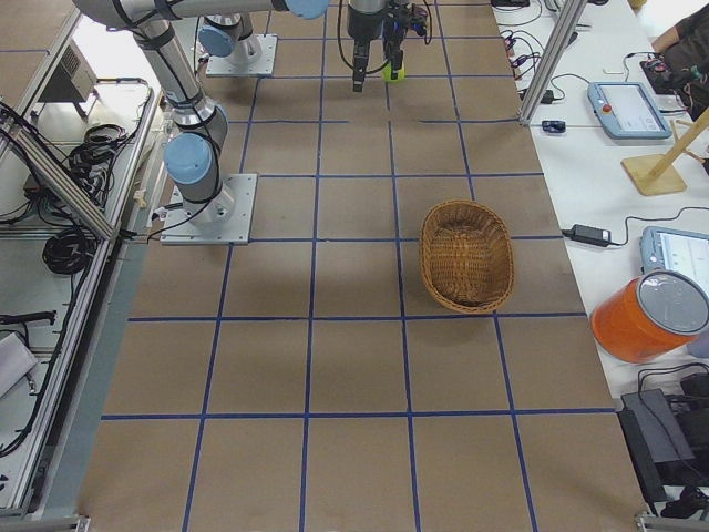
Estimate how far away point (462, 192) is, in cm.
126.4
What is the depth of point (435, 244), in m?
1.153
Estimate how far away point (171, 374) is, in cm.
99.7
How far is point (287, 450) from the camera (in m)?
0.910
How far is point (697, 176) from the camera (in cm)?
139.4
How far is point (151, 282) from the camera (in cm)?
111.6
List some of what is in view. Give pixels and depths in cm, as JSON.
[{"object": "black power adapter", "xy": [578, 233], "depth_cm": 125.9}, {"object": "wooden stand", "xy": [653, 174], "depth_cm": 137.1}, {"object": "wicker basket", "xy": [466, 253], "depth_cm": 113.6}, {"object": "orange bucket with grey lid", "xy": [651, 314], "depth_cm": 92.3}, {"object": "small blue device", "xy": [548, 125], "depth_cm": 149.2}, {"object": "black laptop stand", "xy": [667, 436], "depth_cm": 90.2}]
